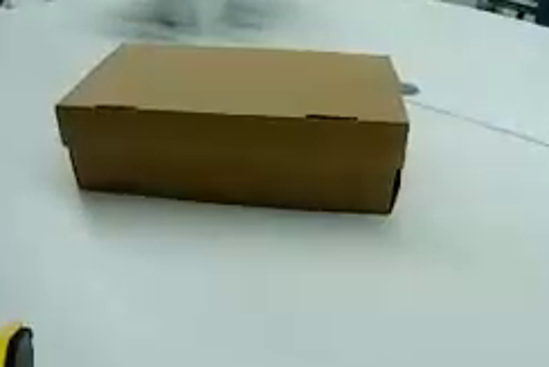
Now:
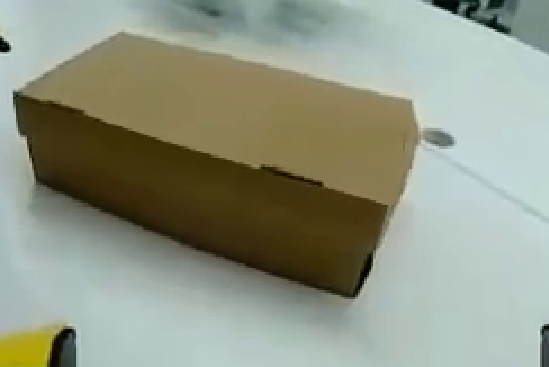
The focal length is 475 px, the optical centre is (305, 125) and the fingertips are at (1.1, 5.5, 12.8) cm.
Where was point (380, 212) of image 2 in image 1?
[403, 134]
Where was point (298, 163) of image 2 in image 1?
[329, 108]
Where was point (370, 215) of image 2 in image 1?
[394, 140]
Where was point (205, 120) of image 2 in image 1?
[239, 93]
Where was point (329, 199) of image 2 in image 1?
[361, 132]
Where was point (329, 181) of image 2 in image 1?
[361, 116]
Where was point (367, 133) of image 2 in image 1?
[370, 83]
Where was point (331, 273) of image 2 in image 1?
[365, 197]
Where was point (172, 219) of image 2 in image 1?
[213, 186]
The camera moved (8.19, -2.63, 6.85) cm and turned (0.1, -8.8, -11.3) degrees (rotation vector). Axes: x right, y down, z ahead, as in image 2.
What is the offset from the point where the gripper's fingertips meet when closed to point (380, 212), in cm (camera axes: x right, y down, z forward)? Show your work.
In image 1: (403, 134)
Lens distortion: small
With the camera's turn undone = (403, 134) rotated by (-0.1, 8.8, 11.3) degrees = (478, 163)
Parallax in x = 478 - 380 = 98 px
Pixels from centre = 478 - 305 = 173 px
Depth = (focal length * move right - pixels from centre * move ahead) / parallax = (475 * 8.19 - 173 * 6.85) / 98 = (3890.25 - 1185.05) / 98 = 2705.2 / 98 = 27.6 cm
Right of the camera ~ 4.4 cm
Down from the camera ~ 5.2 cm
Offset = (right, down, depth) - fingertips = (4.4, 5.2, 27.6) - (1.1, 5.5, 12.8) = (3.3, -0.3, 14.8) cm
If I closed now, would that point be between the fingertips? no
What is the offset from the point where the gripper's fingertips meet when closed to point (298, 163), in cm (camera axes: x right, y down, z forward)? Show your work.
In image 1: (329, 108)
Lens distortion: small
With the camera's turn undone = (329, 108) rotated by (-0.1, 8.8, 11.3) degrees = (406, 121)
Parallax in x = 406 - 298 = 108 px
Pixels from centre = 406 - 305 = 101 px
Depth = (focal length * move right - pixels from centre * move ahead) / parallax = (475 * 8.19 - 101 * 6.85) / 108 = (3890.25 - 691.85) / 108 = 3198.4 / 108 = 29.6 cm
Right of the camera = (x - centre x) * depth / focal length = (298 - 305) * 29.6 / 475 = -0.4 cm
Down from the camera = (y - centre y) * depth / focal length = (163 - 125) * 29.6 / 475 = 2.4 cm
Offset = (right, down, depth) - fingertips = (-0.4, 2.4, 29.6) - (1.1, 5.5, 12.8) = (-1.5, -3.1, 16.8) cm
If I closed now, would that point be between the fingertips? no
